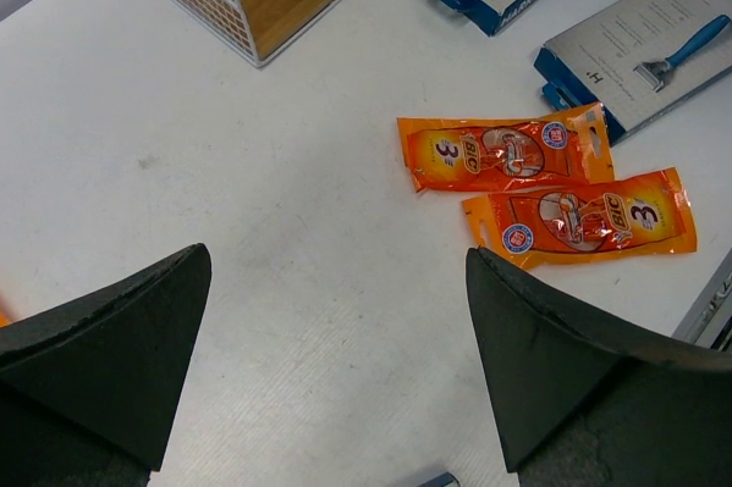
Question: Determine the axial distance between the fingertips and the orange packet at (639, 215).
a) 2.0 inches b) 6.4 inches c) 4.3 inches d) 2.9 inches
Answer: b

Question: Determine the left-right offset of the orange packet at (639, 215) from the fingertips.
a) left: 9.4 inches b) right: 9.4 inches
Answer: b

